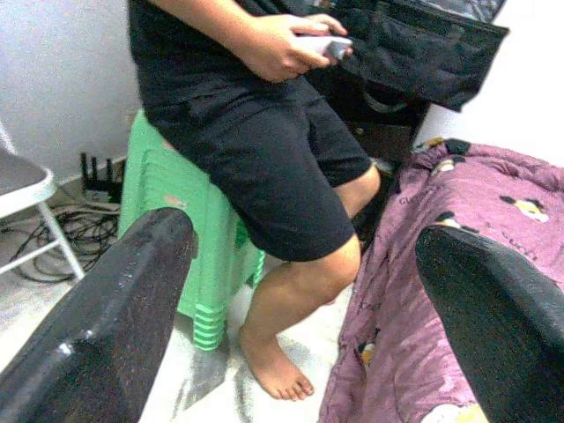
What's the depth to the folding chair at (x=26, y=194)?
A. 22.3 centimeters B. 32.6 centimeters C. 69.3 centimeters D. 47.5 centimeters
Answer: C
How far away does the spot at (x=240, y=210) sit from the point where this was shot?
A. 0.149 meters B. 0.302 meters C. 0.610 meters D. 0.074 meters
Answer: C
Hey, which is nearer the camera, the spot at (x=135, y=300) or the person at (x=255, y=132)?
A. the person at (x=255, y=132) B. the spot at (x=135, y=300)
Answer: B
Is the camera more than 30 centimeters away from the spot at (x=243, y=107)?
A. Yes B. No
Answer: A
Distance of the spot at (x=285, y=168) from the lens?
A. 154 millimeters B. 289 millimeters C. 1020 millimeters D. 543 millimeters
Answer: D
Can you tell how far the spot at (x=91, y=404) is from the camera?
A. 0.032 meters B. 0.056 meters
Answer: B
